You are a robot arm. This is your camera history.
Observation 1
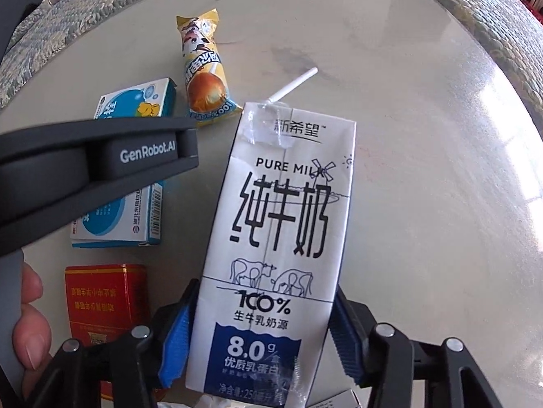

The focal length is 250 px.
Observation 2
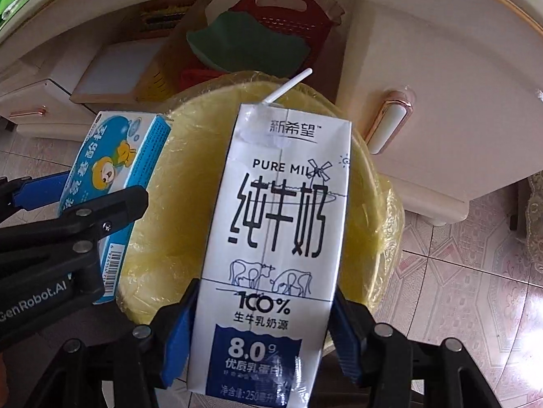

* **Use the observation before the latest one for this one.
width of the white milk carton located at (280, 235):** 51 mm.
